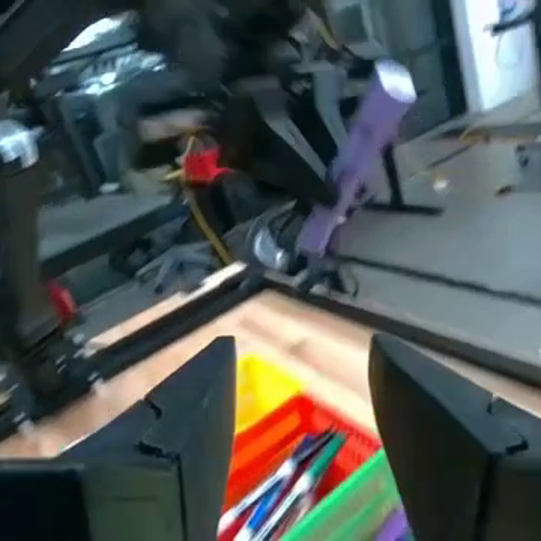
(1) Find the left/right offset of the purple marker @ [391, 92] relative to the tips of the gripper.
a) 5 cm to the right b) 5 cm to the left
Solution: a
(2) Tell me the along-axis distance from the gripper's tips to the purple marker @ [391, 92].
a) 14 cm b) 32 cm c) 69 cm
Solution: a
(3) Which horizontal and vertical shift centers the end effector on the green basket @ [347, 517]?
a) 5 cm to the left, 23 cm up b) 5 cm to the right, 23 cm down c) 5 cm to the right, 23 cm up d) 5 cm to the left, 23 cm down
Solution: b
(4) Under 10 cm from my fingertips to the red basket @ [301, 418]?
a) No b) Yes
Solution: a
(5) Please tell me if, in the camera image, the end effector must shift up or down to be aimed at the purple marker @ [391, 92].
a) down b) up
Solution: b
(6) How far forward until the jaws are level with the green basket @ [347, 517]?
a) 50 cm b) 16 cm c) 34 cm d) 24 cm
Solution: b
